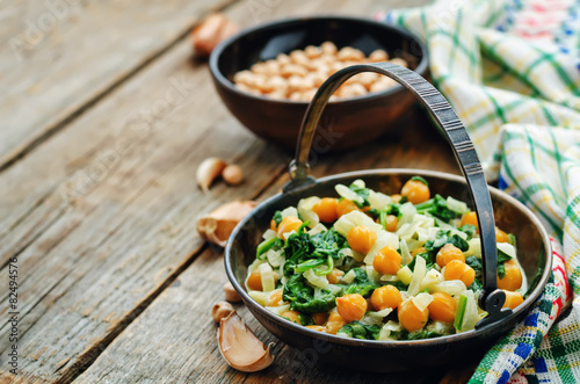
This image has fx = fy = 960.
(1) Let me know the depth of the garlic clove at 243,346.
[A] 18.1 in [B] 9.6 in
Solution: [A] 18.1 in
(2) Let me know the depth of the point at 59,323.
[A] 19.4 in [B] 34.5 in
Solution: [A] 19.4 in
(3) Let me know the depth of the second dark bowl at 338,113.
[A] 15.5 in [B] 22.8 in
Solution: [B] 22.8 in
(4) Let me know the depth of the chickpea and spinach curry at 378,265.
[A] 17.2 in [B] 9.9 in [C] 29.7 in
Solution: [A] 17.2 in
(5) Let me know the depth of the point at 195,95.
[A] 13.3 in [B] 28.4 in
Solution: [B] 28.4 in
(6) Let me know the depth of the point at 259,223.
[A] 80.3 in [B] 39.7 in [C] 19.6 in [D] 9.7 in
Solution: [C] 19.6 in
